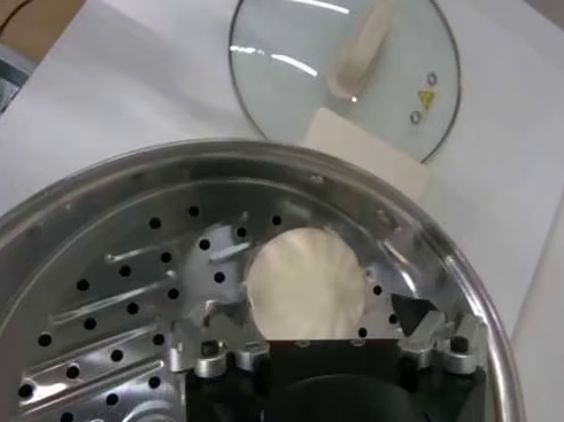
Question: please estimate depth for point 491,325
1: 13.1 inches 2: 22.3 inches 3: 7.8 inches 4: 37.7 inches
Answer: 3

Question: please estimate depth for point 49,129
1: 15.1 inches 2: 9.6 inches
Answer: 1

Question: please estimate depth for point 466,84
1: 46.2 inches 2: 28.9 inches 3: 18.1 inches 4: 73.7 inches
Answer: 3

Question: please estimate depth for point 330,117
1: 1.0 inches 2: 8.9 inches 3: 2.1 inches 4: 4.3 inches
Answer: 2

